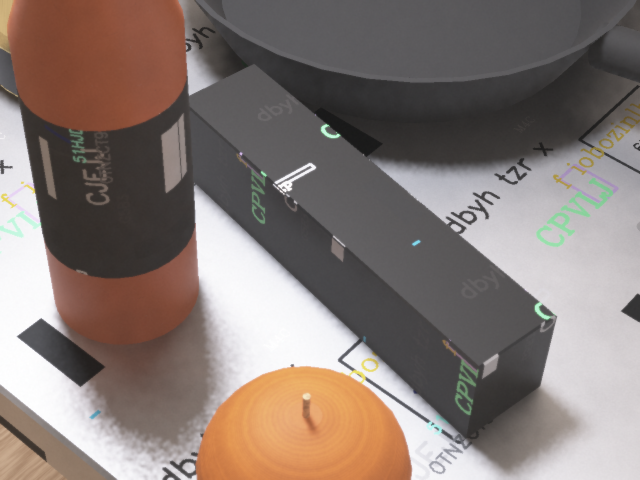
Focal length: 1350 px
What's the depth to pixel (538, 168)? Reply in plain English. It's 61.8 cm away.
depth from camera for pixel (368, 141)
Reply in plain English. Roughly 62.8 cm from the viewpoint.
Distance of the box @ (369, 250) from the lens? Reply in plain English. Its depth is about 52.0 cm.
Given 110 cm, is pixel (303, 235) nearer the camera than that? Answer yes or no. Yes
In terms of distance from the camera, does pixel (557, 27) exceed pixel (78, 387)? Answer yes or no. Yes
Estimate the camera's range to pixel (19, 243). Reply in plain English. I'd say 57.7 cm.
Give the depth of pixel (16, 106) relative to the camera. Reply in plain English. Maybe 63.8 cm.
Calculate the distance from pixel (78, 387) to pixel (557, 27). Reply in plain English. Approximately 31.3 cm.
